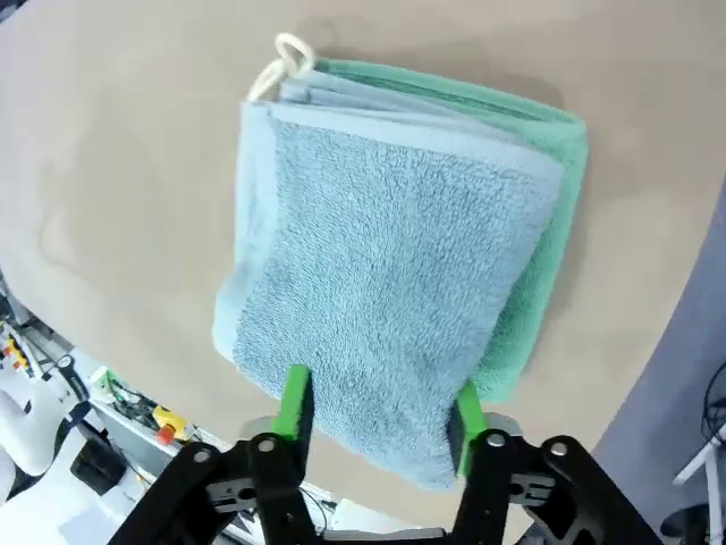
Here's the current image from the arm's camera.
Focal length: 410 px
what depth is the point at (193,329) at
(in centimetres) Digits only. 40.1
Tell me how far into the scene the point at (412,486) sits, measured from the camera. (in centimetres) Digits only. 38.4
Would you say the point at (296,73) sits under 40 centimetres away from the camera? Yes.
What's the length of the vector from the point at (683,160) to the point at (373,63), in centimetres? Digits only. 17.0
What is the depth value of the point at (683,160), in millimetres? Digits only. 156
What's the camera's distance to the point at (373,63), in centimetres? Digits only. 20.0
